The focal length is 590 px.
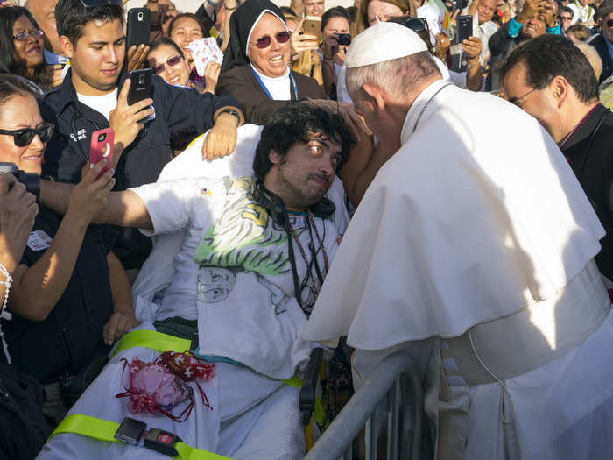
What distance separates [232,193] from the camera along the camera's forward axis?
142 inches

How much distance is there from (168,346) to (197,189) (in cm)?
104

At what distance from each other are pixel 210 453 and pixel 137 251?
1.83 metres

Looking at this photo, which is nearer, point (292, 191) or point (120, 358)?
point (120, 358)

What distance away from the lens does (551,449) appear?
2139 mm

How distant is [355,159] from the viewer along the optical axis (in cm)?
393

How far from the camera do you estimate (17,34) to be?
13.6 feet

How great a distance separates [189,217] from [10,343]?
50.0 inches

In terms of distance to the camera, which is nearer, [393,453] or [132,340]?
[393,453]

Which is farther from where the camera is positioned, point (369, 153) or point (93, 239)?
point (369, 153)

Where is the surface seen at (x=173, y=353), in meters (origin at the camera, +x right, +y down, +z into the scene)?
(-0.62, 0.58, 2.77)

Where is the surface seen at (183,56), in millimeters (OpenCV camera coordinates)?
(-1074, -1513, 5141)

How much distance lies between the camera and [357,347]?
2.15 m

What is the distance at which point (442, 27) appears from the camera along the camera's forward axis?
6.35 meters

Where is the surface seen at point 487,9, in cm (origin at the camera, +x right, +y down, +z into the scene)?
(239, -292, 778)

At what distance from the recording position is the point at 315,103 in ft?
13.0

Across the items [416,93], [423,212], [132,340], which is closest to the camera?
[423,212]

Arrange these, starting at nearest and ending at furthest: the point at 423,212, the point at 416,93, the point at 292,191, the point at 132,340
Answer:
the point at 423,212, the point at 416,93, the point at 132,340, the point at 292,191

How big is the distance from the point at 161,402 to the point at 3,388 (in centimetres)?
63

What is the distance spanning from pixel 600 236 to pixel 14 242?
2275mm

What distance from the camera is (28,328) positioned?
260 cm

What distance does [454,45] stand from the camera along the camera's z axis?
19.0 ft

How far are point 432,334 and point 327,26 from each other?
15.3ft
